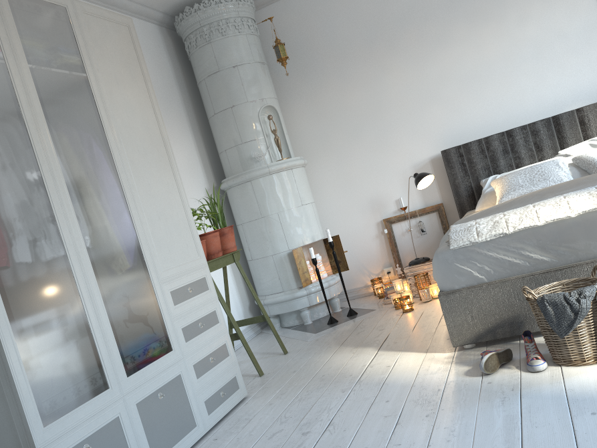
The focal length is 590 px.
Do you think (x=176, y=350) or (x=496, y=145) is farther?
(x=496, y=145)

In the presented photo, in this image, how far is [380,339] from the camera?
3.68 metres

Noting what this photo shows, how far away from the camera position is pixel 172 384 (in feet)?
8.86

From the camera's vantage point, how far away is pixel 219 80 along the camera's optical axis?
15.9 ft

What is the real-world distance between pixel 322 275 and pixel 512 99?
2.06 m

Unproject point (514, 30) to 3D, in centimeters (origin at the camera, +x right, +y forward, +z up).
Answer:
(168, 473, 151)

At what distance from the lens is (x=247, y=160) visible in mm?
4838

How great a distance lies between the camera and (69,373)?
119 inches

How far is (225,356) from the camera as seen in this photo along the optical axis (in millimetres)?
3185

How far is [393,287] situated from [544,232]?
6.99ft

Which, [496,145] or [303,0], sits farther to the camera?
[303,0]

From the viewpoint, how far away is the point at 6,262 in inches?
124

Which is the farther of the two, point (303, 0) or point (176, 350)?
point (303, 0)

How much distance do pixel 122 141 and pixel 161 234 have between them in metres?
0.49

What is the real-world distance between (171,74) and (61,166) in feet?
5.35

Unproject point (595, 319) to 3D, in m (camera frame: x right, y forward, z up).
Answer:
(1.16, 2.34, -0.38)

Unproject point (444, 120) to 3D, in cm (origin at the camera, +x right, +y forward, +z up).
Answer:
(121, 498, 86)

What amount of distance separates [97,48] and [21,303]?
4.84 ft

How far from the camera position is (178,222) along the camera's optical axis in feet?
10.2

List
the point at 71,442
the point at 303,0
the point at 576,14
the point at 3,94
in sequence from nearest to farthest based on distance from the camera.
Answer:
the point at 71,442
the point at 3,94
the point at 576,14
the point at 303,0

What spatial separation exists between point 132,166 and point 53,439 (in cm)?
134

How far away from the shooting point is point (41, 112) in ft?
7.86

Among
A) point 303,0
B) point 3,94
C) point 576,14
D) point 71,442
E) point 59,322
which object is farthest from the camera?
point 303,0
